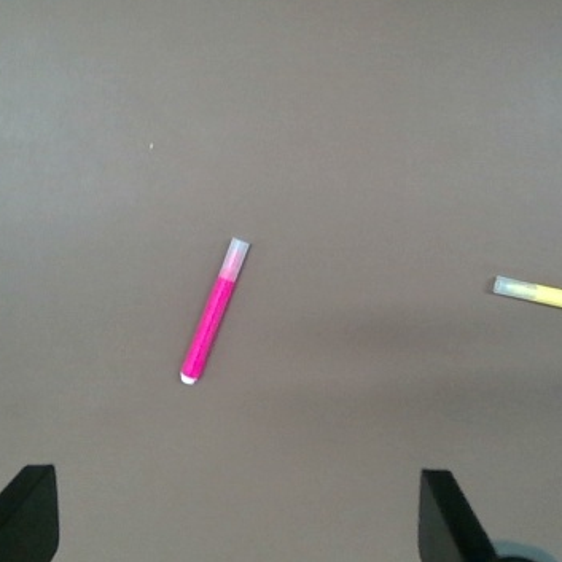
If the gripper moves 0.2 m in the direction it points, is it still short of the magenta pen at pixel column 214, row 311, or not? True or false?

True

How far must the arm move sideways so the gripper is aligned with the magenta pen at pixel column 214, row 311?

Left: 0.048 m

